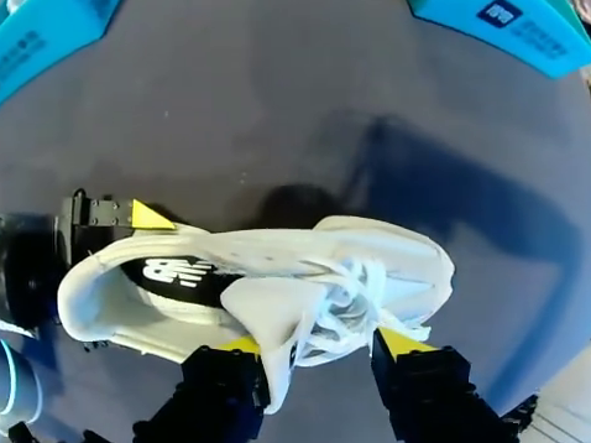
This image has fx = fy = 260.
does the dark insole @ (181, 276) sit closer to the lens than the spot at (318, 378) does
Yes
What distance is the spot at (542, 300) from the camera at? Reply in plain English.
The depth at the spot at (542, 300) is 25.5 centimeters.
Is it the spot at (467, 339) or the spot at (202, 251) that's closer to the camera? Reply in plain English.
Of the spot at (467, 339) and the spot at (202, 251), the one in front from the camera's view is the spot at (202, 251).
